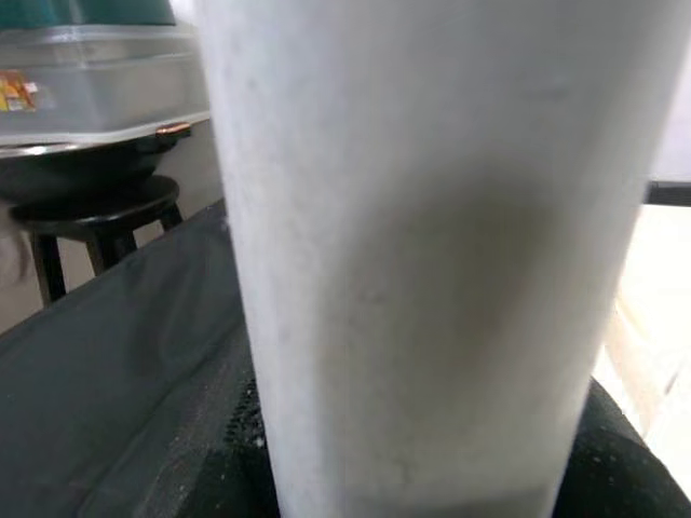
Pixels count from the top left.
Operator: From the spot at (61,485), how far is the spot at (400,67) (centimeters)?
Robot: 29.5
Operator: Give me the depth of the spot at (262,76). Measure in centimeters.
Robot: 4.5
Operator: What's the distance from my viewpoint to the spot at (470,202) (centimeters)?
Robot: 4.6
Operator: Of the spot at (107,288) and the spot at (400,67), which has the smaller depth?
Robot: spot at (400,67)
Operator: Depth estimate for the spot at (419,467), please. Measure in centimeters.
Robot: 6.0
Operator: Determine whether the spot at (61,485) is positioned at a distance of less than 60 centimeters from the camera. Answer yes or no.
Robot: yes
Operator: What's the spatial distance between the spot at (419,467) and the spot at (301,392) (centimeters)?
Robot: 1.9
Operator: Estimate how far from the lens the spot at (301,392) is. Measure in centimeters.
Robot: 6.0
